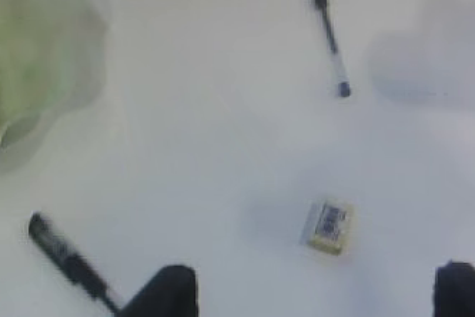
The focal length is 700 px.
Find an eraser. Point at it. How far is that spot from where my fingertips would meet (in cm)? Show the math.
Where the fingertips would meet: at (318, 314), depth ~ 12.0 cm
Eraser: at (328, 224), depth ~ 45.1 cm
Ahead = object depth - fingertip depth = 45.1 - 12.0 = 33.1 cm
Right of the fingertips ~ 1.3 cm
Down from the fingertips ~ 3.0 cm
Distance = sqrt(ahead**2 + right**2 + down**2) = sqrt(33.1**2 + 1.3**2 + 3.0**2) = 33.3 cm
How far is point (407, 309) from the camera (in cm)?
44.0
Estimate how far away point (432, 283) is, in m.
0.450
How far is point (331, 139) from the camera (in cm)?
49.7
